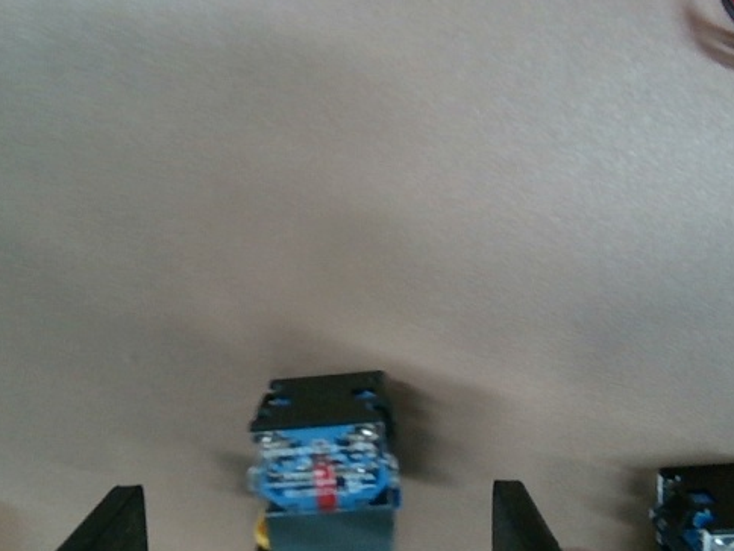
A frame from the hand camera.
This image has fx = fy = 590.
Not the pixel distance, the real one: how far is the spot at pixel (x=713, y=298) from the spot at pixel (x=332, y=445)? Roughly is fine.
approx. 11 cm
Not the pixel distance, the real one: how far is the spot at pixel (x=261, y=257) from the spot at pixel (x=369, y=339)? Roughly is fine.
approx. 4 cm
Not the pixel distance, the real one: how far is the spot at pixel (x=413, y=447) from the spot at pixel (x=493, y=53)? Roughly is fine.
approx. 11 cm
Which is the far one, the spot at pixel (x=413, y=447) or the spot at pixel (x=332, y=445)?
the spot at pixel (x=413, y=447)
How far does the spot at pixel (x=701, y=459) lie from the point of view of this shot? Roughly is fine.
approx. 17 cm
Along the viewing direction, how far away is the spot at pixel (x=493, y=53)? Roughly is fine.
approx. 14 cm
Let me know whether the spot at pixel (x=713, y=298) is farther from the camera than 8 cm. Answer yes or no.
yes
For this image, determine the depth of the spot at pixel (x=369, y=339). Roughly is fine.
approx. 16 cm
